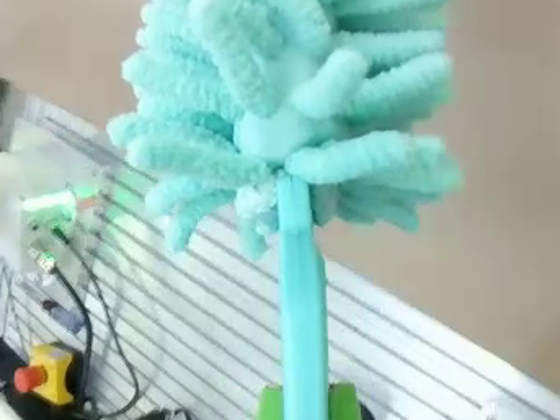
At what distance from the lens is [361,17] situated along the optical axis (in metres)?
0.133

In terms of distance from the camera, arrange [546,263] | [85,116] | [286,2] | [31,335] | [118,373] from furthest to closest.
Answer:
[31,335]
[118,373]
[85,116]
[546,263]
[286,2]

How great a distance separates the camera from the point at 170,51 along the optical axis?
0.132 meters

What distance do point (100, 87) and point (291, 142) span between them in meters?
0.516

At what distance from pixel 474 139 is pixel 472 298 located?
0.358 feet

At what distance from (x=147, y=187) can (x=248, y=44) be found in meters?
0.655

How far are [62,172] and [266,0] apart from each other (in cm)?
75.6

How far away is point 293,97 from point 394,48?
2.7cm

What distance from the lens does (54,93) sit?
0.633 m

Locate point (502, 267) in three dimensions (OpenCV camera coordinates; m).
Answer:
(0.150, 0.036, 0.376)

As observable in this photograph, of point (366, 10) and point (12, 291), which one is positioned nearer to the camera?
point (366, 10)

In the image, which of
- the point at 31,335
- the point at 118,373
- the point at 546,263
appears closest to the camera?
the point at 546,263

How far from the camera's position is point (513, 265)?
0.372 meters

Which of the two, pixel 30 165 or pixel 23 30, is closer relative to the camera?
pixel 23 30

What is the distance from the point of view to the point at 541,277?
36.2 cm

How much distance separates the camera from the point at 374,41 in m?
0.129

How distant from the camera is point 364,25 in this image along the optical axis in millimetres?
133

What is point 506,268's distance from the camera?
375mm

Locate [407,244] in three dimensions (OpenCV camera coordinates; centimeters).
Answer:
(9.2, 2.4, 41.5)

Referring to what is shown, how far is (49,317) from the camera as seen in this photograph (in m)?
0.875

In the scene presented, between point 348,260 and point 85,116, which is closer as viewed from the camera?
point 348,260

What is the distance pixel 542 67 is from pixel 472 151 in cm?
7.5

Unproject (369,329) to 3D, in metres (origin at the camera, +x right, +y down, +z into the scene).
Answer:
(0.093, 0.122, 0.594)
